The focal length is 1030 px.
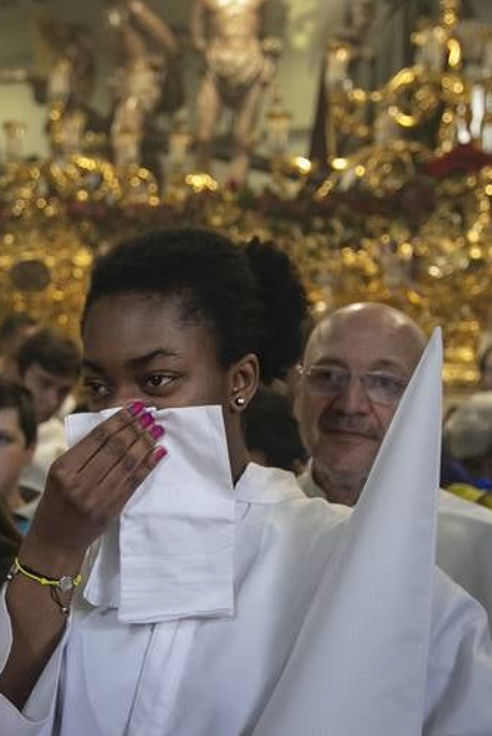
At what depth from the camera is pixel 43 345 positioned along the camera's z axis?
4757 mm

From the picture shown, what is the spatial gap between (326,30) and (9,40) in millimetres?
5170

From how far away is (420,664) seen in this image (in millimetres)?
1167

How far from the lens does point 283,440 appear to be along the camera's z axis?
305 cm

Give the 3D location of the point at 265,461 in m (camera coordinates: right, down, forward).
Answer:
(0.06, 0.27, 3.01)

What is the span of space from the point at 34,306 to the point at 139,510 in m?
8.27

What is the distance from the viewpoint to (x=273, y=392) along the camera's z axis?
10.7 ft

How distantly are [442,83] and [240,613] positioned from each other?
7347 millimetres

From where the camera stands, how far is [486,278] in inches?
303

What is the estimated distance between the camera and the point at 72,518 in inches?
51.2

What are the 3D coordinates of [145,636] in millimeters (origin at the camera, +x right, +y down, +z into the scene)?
(-135, 359, 1373)

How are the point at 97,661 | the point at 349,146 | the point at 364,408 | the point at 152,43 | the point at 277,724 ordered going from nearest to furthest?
the point at 277,724, the point at 97,661, the point at 364,408, the point at 349,146, the point at 152,43

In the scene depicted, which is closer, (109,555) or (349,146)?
(109,555)

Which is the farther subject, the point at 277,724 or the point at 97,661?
the point at 97,661

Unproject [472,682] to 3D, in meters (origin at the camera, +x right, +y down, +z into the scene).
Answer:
(0.28, 0.38, 1.27)

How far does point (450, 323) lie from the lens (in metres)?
7.85

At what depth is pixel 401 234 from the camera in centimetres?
796

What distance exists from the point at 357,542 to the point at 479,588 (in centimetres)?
126

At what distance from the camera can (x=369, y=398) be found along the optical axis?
239 centimetres

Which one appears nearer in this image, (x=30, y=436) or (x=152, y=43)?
(x=30, y=436)

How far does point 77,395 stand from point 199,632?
4.91m

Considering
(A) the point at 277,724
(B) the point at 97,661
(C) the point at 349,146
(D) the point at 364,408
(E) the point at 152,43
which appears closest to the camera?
(A) the point at 277,724

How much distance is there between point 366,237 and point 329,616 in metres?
7.18
